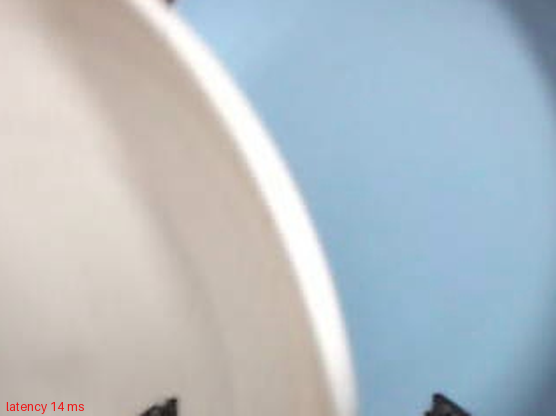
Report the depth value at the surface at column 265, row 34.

281 mm

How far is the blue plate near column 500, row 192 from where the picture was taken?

246 mm

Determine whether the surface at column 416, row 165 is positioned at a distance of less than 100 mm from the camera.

nope

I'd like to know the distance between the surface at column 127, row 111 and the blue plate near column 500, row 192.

130 mm

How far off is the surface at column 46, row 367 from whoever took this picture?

196 mm

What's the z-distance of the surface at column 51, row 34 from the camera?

169 mm

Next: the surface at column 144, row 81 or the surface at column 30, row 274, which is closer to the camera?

the surface at column 144, row 81

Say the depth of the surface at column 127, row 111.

164 mm

